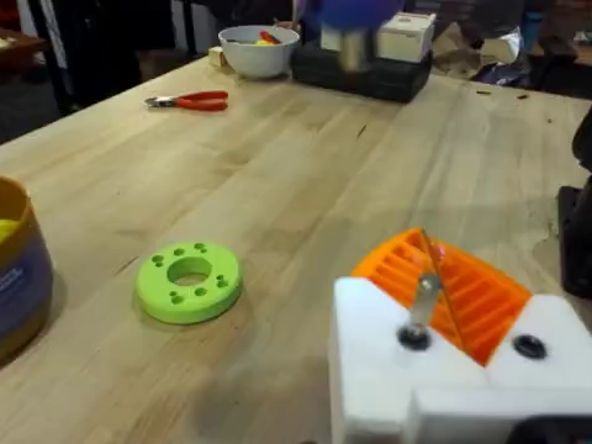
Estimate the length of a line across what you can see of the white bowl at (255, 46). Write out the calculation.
Real span ≈ 12.3 cm
Edges: (223, 52), (291, 52)
Span in the image = 291 - 223 = 68 px
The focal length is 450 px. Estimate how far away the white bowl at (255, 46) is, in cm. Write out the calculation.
Distance from the camera = focal length * real span / span in the image = 450 * 12.3 / 68 = 81.4 cm
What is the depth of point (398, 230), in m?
0.48
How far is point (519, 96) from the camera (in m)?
0.84
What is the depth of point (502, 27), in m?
1.44
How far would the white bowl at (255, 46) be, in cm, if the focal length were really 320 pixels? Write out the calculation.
Distance from the camera = focal length * real span / span in the image = 320 * 12.3 / 68 = 57.9 cm
